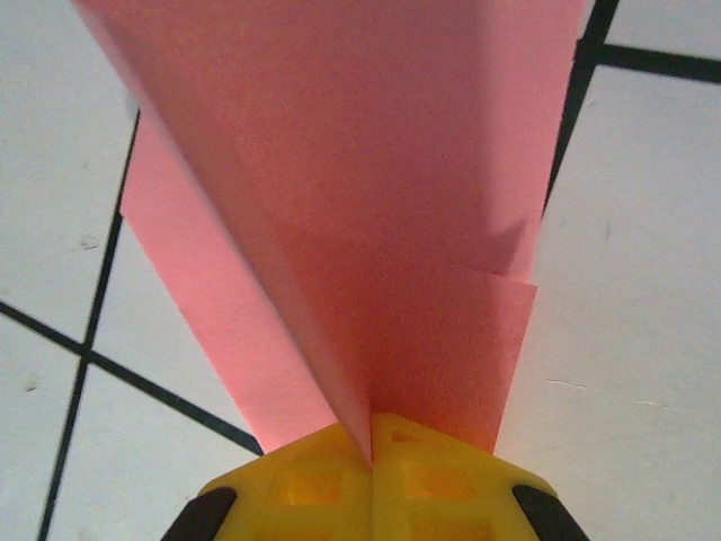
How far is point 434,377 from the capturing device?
0.09 m

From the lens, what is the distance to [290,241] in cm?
10.1

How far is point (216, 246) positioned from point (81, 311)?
5.0cm

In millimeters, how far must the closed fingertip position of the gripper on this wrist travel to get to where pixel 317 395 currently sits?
16

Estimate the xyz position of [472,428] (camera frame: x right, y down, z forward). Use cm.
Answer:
(2.2, 3.1, 8.8)

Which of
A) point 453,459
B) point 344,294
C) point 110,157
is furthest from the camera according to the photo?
point 110,157

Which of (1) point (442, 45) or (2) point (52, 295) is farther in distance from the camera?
(2) point (52, 295)

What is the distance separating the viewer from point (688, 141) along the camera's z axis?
0.248 feet

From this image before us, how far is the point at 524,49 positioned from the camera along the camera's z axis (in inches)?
3.22

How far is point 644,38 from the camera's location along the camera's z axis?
0.253 feet

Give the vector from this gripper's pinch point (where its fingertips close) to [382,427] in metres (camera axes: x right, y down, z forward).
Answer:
(0.002, -0.006, -0.011)

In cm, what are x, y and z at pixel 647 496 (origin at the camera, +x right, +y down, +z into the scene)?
(5.1, 4.0, 7.9)

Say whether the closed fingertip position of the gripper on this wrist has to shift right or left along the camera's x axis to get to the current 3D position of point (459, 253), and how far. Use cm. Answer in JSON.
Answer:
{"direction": "right", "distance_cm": 1.7}

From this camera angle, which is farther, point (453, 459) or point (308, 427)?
point (308, 427)

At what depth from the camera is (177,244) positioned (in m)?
0.11

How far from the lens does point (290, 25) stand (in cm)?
9.7

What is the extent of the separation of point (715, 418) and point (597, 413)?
0.059 feet

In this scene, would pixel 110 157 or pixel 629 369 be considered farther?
pixel 110 157

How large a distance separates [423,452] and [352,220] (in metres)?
0.05

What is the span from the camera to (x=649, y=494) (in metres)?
0.08

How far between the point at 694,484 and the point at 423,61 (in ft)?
0.30

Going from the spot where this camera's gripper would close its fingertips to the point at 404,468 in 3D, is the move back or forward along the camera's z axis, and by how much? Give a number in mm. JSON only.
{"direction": "back", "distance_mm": 24}

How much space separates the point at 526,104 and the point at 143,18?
0.319 ft

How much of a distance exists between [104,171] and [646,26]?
0.421ft

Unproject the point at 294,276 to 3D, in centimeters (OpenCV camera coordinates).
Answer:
(-1.5, 0.0, 10.2)

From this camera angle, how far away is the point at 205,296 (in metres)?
0.11

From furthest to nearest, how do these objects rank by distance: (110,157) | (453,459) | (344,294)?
(110,157) → (344,294) → (453,459)
